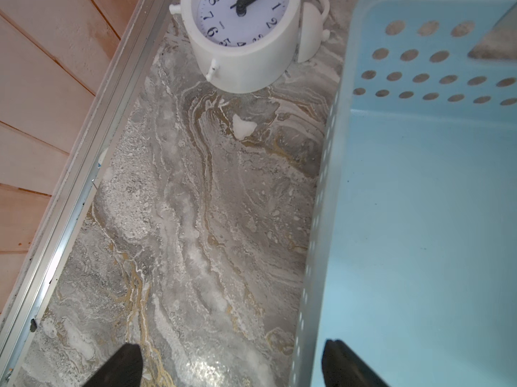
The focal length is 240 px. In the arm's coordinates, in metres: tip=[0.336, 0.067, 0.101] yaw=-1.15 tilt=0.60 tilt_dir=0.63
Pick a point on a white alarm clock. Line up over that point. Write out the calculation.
White alarm clock: pixel (242, 31)
Going straight down, the gripper lands at: (249, 298)
Gap right in the image ≈ -0.001 m
Gap up in the image ≈ 0.181 m
Image right, in the arm's axes = (cos(yaw), sin(yaw)) = (cos(-1.15), sin(-1.15)) = (0.408, -0.913)
Image up, in the arm's axes = (-sin(yaw), cos(yaw)) = (0.913, 0.408)
Move = gap right · image right + gap up · image up = -0.001 · (0.408, -0.913) + 0.181 · (0.913, 0.408) = (0.165, 0.075) m
New position = tip + move = (0.336, 0.067) + (0.165, 0.075) = (0.501, 0.142) m
Distance to move = √(0.165² + 0.075²) = 0.181 m
Lined up before the move (within 0.02 m)? 0.181 ≥ 0.02, so no
